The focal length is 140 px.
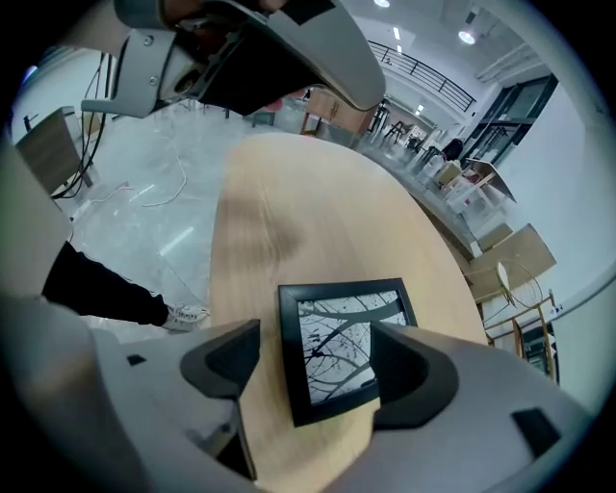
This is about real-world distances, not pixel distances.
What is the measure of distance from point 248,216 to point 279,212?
0.144 feet

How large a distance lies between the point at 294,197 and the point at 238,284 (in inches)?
6.30

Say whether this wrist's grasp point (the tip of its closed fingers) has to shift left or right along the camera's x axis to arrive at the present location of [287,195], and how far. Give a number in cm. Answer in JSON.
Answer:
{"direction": "left", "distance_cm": 2.9}

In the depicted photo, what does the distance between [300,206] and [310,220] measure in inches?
1.26

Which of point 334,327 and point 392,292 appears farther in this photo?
point 392,292

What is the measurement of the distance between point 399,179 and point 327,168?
1508mm

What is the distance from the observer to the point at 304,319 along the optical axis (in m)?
0.133

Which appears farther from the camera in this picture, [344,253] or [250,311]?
[344,253]

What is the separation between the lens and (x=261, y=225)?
18.1cm

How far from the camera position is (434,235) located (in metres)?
0.333

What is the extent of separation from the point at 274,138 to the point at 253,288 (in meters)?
0.440

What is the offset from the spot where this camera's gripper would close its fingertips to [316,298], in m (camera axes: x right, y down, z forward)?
(0.014, 0.000, 0.041)

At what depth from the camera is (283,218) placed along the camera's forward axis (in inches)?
7.88

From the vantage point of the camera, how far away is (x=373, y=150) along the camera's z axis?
1.507m

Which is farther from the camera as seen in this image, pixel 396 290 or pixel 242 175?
pixel 242 175

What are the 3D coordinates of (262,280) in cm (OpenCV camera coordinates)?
(-4.8, 3.3, 14.4)

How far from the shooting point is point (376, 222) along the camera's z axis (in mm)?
265

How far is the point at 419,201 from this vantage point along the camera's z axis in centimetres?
123.9

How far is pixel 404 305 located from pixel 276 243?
18.9cm

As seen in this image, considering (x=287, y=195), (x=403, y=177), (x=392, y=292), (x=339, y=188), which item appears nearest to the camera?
(x=392, y=292)

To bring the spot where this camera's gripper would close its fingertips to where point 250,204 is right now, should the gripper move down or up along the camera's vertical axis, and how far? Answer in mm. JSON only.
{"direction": "up", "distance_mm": 116}

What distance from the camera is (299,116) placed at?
1.497 metres

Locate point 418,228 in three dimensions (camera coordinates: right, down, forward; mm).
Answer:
(276, -50, 318)

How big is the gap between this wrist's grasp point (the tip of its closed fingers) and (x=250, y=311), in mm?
51

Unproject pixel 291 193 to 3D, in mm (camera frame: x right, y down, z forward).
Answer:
(-31, -94, 236)

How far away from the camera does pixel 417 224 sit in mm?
327

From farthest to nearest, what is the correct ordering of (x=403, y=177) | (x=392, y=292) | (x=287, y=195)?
(x=403, y=177) → (x=287, y=195) → (x=392, y=292)
